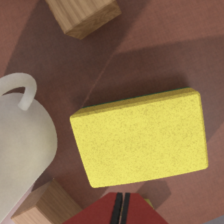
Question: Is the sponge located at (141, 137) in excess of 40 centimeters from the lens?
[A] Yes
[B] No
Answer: B

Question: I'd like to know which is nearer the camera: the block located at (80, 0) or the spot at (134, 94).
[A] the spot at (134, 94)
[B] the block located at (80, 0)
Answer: B

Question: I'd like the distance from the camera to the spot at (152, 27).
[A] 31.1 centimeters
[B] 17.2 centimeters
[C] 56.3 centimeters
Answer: B

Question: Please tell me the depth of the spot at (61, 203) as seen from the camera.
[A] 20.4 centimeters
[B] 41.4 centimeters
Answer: A

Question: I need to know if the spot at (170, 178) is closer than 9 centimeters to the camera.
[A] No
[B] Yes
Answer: A

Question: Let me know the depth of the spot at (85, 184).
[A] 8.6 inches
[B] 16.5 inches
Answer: A

